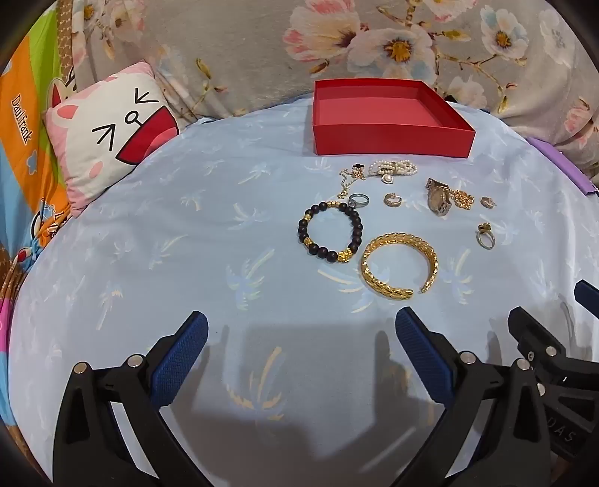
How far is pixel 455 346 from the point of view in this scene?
108mm

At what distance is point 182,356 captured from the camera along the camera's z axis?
80 mm

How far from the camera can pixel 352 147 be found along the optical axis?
0.289m

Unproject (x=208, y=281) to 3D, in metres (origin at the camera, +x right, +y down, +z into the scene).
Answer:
(-0.072, 0.031, 0.171)

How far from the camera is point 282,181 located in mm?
263

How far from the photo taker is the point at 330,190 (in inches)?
9.38

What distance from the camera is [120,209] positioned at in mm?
291

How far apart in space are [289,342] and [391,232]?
0.384ft

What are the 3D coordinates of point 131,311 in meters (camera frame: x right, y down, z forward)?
(-0.146, 0.060, 0.155)

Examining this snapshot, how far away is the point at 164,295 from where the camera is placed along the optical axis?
0.165 m

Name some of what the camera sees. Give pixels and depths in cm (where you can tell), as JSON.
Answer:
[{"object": "pearl bracelet", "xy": [393, 168]}, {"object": "gold watch", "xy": [437, 196], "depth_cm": 19.2}, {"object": "cat-face pillow", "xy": [108, 135]}, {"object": "black bead bracelet", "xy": [330, 232]}, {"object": "gold ring", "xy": [485, 236]}, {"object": "silver ring", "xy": [359, 200]}]

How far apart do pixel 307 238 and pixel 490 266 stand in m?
0.160

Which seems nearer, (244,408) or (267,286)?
(244,408)

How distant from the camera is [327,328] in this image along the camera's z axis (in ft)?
0.438

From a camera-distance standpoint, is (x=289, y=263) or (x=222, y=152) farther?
(x=222, y=152)

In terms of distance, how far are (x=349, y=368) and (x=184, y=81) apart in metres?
0.703

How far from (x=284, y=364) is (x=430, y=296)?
0.345 feet
